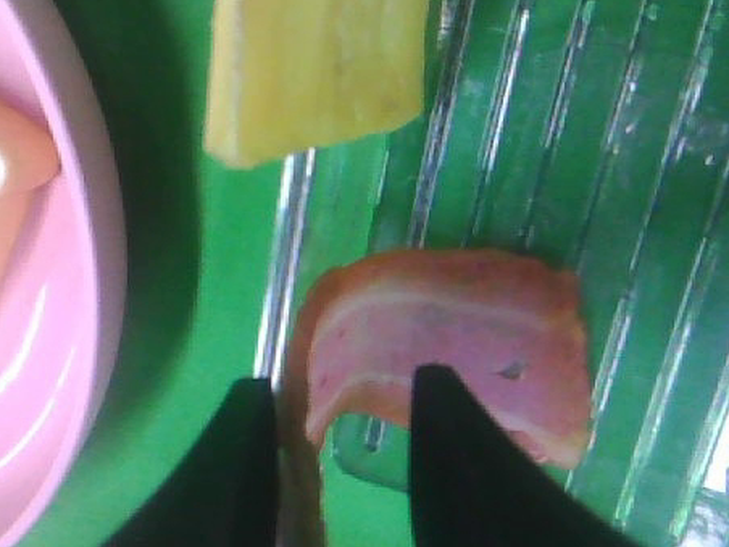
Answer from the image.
The z-distance from the camera to the point at (x=78, y=125) is 151mm.
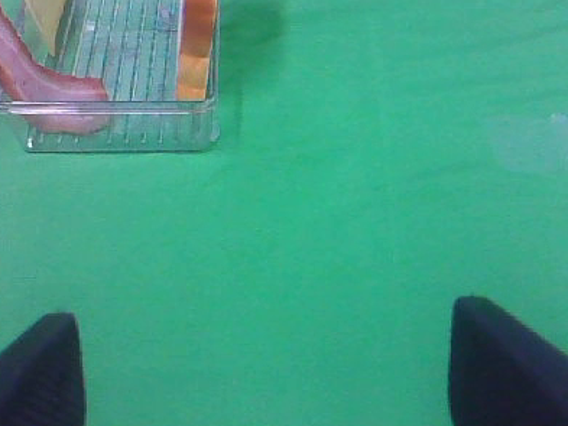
The z-distance from the camera to the point at (x=372, y=269) is 416mm.
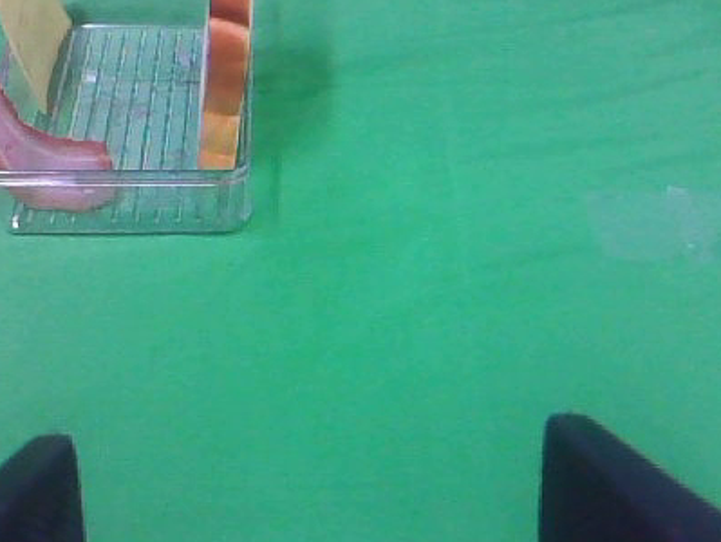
The z-distance from the camera to the point at (x=149, y=91) is 527mm.
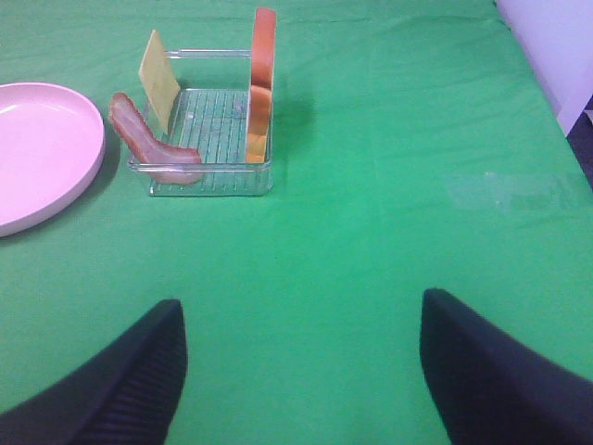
The z-distance from the camera to the point at (x=301, y=57) is 619mm.
